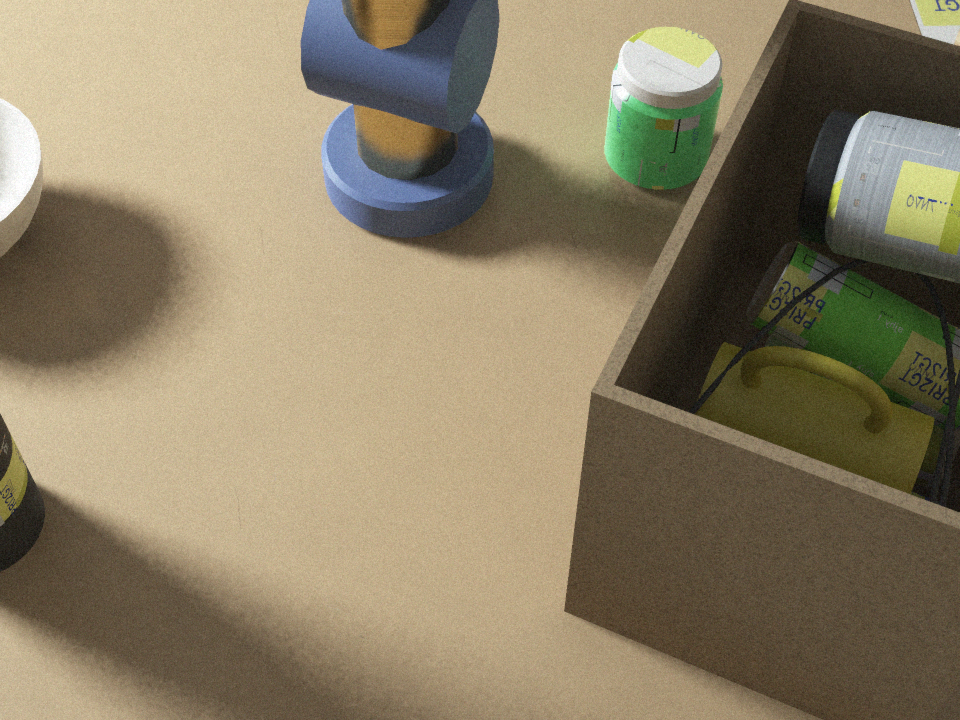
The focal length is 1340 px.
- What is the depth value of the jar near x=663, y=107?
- 90.4 cm
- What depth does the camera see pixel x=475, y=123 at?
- 96.0 cm
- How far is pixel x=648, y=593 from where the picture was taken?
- 71.2 cm
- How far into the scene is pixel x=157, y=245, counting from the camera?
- 93.6 cm
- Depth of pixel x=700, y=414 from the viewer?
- 68.7 cm
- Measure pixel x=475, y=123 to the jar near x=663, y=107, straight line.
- 13.9 cm
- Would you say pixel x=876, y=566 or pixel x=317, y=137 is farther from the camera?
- Pixel x=317, y=137
